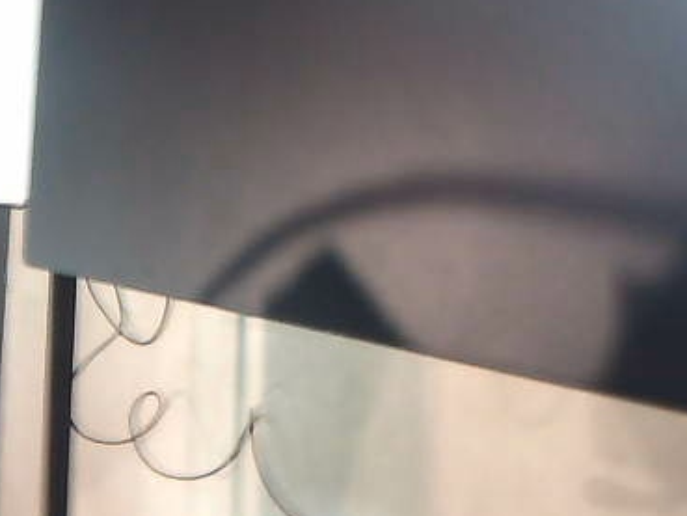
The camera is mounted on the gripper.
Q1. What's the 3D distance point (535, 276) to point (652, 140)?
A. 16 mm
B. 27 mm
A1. B

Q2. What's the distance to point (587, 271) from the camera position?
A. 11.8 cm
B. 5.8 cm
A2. A

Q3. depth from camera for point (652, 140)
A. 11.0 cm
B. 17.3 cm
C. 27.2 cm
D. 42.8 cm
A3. A

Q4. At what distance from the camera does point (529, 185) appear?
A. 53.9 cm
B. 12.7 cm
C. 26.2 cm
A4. B

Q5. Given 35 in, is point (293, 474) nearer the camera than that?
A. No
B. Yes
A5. B

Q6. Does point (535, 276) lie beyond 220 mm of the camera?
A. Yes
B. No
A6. B

